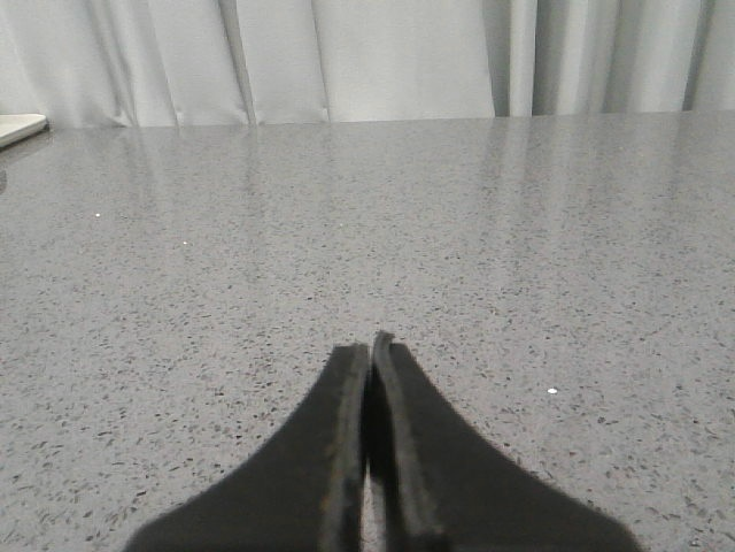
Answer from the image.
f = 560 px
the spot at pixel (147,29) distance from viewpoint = 62.6 cm
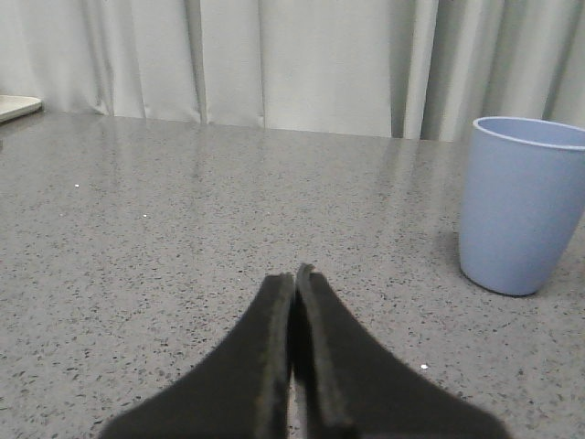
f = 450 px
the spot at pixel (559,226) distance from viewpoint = 26.9 cm
